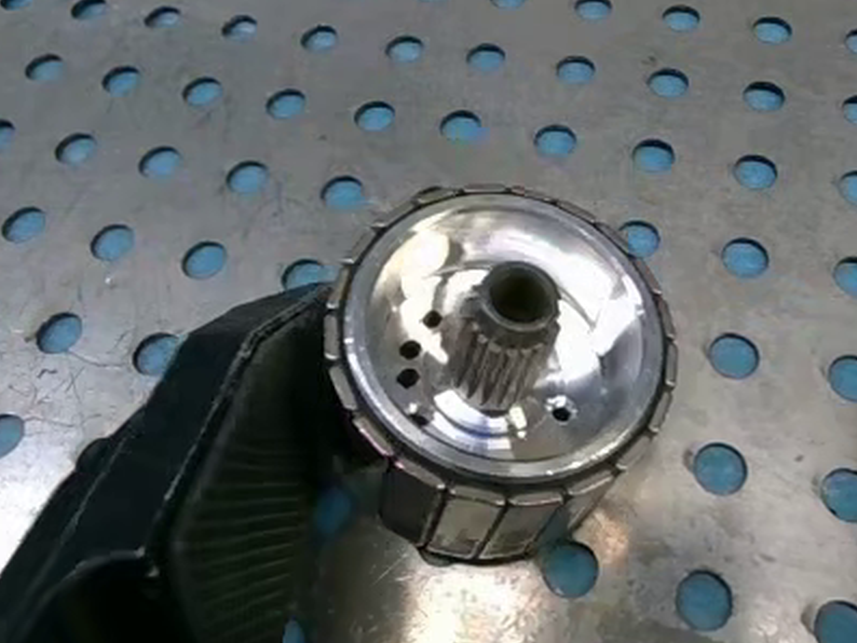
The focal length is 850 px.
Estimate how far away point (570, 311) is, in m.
0.093
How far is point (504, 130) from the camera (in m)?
0.132
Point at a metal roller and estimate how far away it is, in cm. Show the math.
Pixel: (504, 361)
Opposite edges: (445, 191), (566, 531)
Size in pixels = √((566 - 445)² + (531 - 191)²) = 361 px
Actual size ≈ 3.9 cm
Depth = focal length · actual size / size in pixels = 850 · 3.9 / 361 = 9.2 cm
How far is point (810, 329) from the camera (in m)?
0.112
